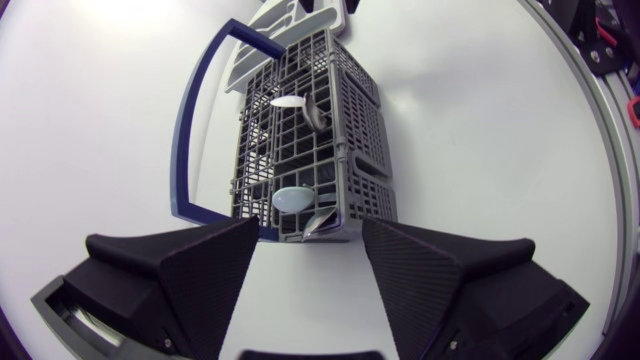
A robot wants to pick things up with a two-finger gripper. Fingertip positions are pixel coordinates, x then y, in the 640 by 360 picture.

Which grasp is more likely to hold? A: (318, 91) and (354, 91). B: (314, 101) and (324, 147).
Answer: B

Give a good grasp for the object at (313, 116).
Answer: [[308, 137], [338, 103]]

